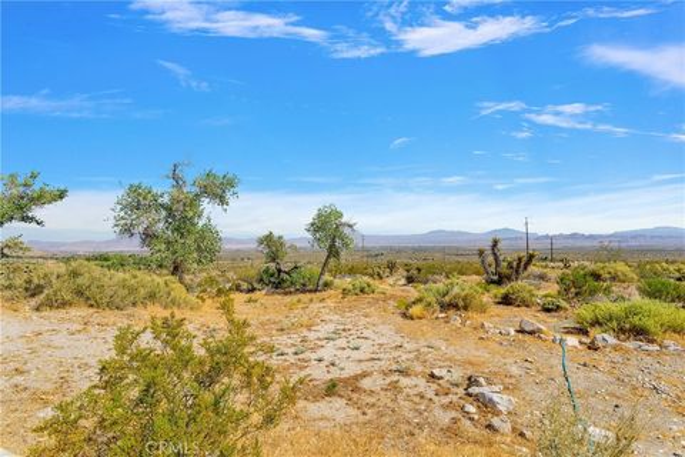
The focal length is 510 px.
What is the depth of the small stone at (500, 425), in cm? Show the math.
Edge pixels: (485, 425), (511, 425)
Actual size ≈ 39.7 cm
Size in the image = 511 − 485 = 26 px
Distance = focal length × actual size ÷ size in the image = 510 × 39.7 ÷ 26 = 778.7 cm
